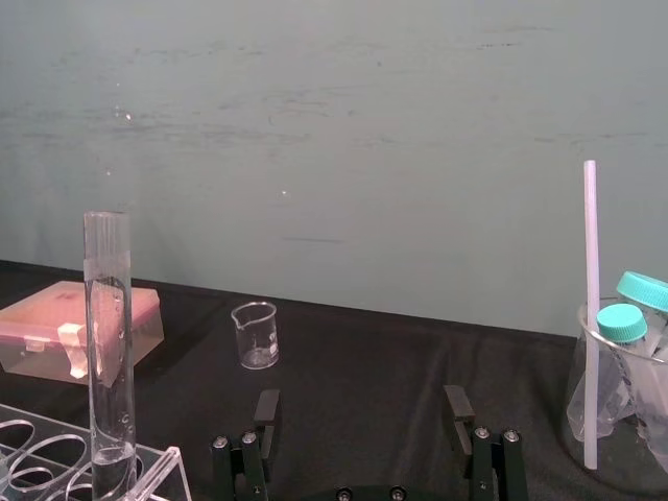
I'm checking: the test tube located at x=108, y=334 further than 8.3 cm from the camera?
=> Yes.
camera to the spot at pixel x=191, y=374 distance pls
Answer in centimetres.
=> 36.5
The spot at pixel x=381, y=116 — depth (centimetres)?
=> 65.1
